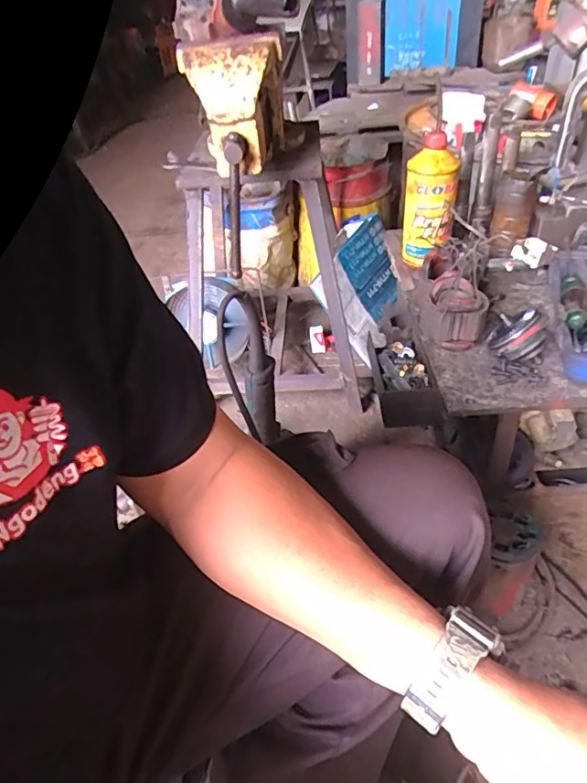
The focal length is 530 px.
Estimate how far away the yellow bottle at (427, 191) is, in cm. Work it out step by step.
Endpoints: (434, 130), (421, 266)
Physical size ≈ 23.0 cm
Size in the image = √((434 − 421)² + (266 − 130)²) = 137 px
Depth = focal length × physical size ÷ size in the image = 530 × 23.0 ÷ 137 = 89.0 cm
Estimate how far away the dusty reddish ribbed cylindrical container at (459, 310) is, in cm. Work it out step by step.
Endpoints: (455, 271), (455, 350)
Physical size ≈ 11.9 cm
Size in the image = 350 − 271 = 79 px
Depth = focal length × physical size ÷ size in the image = 530 × 11.9 ÷ 79 = 79.8 cm
